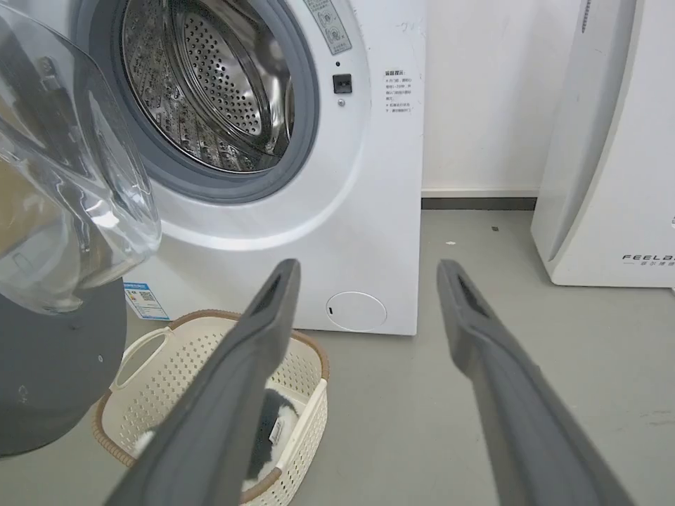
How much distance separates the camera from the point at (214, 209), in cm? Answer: It's roughly 57.7 centimeters from the lens.
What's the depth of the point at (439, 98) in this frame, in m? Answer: Estimated at 0.867 meters.
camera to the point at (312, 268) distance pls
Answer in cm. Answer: About 59.0 centimeters from the camera.
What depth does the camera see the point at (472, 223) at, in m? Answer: It's about 0.974 meters away.
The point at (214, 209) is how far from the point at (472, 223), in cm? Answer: About 71.5 centimeters apart.
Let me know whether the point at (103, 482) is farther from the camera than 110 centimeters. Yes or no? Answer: no
